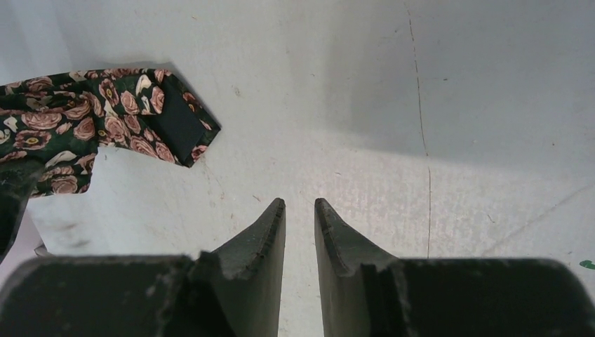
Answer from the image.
From the camera, how far is pixel (396,85)? In millimetres, please. 145 millimeters
how far apart pixel (539,121) and pixel (285,50)
In millimetres, please. 125 millimeters
How far does pixel (217,18) lie from the point of view of this shot? In millimetres, please. 183 millimeters
camera to pixel (28,76) distance pls
In millimetres, please. 345 millimeters
Tell me: pixel (539,121) or pixel (382,198), which is nearer the camera? Pixel (539,121)
Is it pixel (177,38) or pixel (285,50) that's farther from the camera? Pixel (177,38)
Checking: how far is pixel (28,76) from pixel (382,198)? In millimetres, please. 418 millimeters
